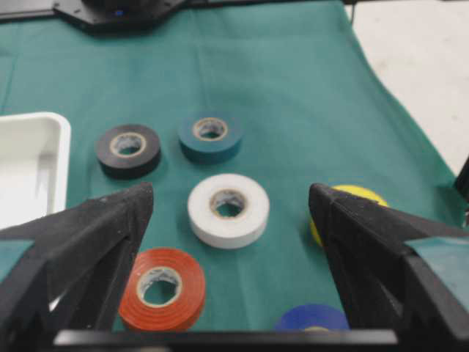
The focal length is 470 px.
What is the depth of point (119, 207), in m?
0.130
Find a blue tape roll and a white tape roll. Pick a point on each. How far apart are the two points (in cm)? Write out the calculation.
Blue tape roll: pixel (210, 136), depth ≈ 52.3 cm
White tape roll: pixel (235, 231), depth ≈ 41.9 cm
Offset in the image plane ≈ 9.7 cm
Depth offset = 52.3 - 41.9 = 10.4 cm
Straight-line distance = sqrt(offset in the image plane^2 + depth offset^2) = sqrt(9.7^2 + 10.4^2) = 14.2 cm
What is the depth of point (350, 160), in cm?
50.8
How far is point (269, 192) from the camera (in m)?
0.475
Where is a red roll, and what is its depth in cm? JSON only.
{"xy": [157, 264], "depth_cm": 39.4}
